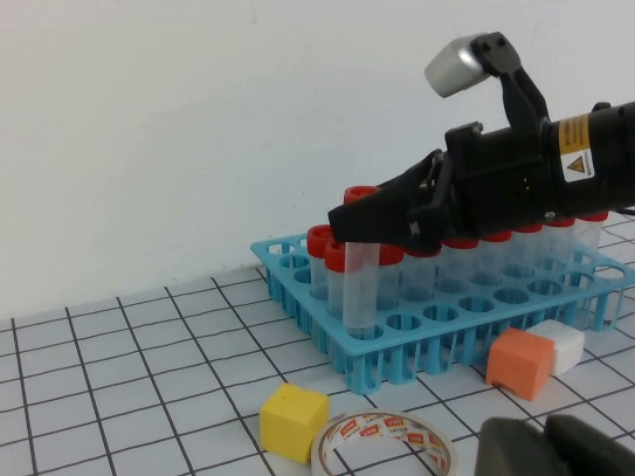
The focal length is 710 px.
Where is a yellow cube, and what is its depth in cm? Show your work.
Location: (296, 412)
Edges: (279, 454), (303, 389)
Apparent span = sqrt((303 - 279)**2 + (454 - 389)**2) = 69 px
Real span ~ 4.6 cm
Depth = focal length * real span / apparent span = 710 * 4.6 / 69 = 47.3 cm
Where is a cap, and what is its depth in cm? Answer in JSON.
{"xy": [319, 234], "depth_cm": 56.0}
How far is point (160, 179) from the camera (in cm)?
65.5
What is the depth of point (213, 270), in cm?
72.0
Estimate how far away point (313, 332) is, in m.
0.593
